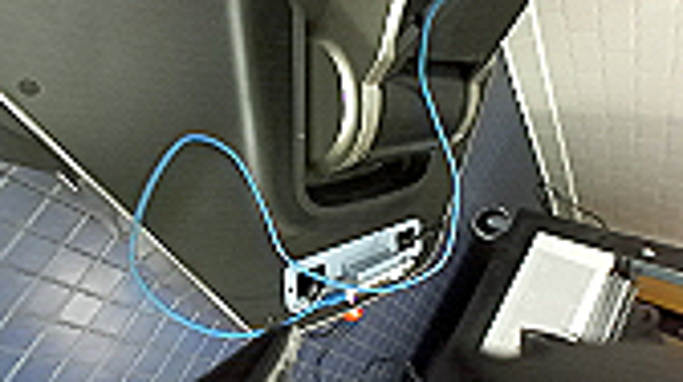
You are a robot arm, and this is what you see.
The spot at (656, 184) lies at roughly 140cm from the camera.
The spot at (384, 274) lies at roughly 42cm from the camera.
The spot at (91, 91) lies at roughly 24cm from the camera.
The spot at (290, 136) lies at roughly 31cm from the camera.
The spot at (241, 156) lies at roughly 32cm from the camera.
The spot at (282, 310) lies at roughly 38cm from the camera.
